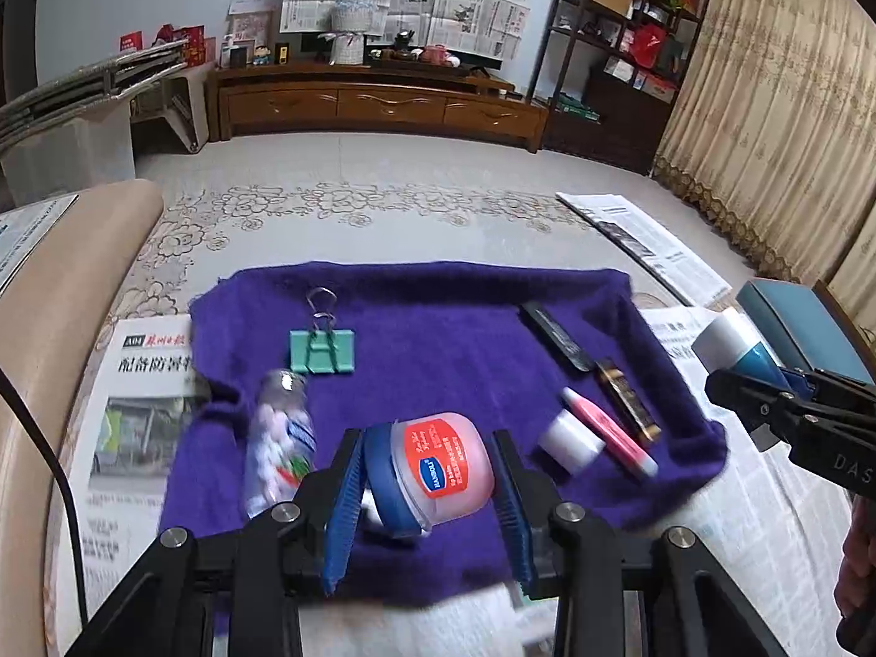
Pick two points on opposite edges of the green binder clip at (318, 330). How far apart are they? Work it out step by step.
True span ≈ 4.0 cm
Edges: (291, 331), (351, 329)
Span in pixels = √((351 - 291)² + (331 - 329)²) = 60 px
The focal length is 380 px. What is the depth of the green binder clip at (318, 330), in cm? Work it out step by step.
Distance from the camera = focal length · true span / span in pixels = 380 · 4.0 / 60 = 25.3 cm
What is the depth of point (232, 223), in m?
0.36
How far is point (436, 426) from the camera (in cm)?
11.3
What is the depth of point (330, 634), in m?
0.14
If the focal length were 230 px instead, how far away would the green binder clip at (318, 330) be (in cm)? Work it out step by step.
Distance from the camera = focal length · true span / span in pixels = 230 · 4.0 / 60 = 15.3 cm
